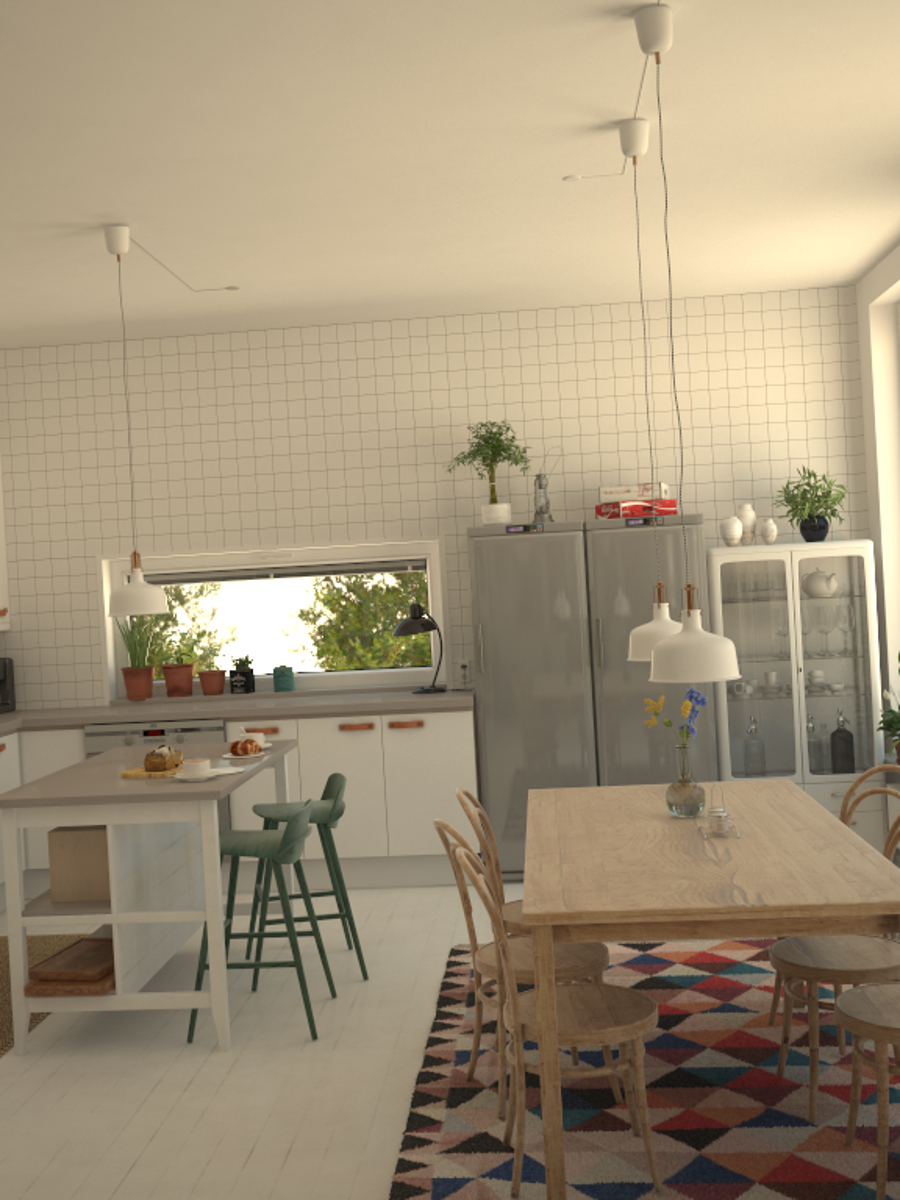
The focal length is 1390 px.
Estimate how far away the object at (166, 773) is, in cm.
504.8
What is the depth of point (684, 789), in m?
4.080
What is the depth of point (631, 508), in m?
6.906
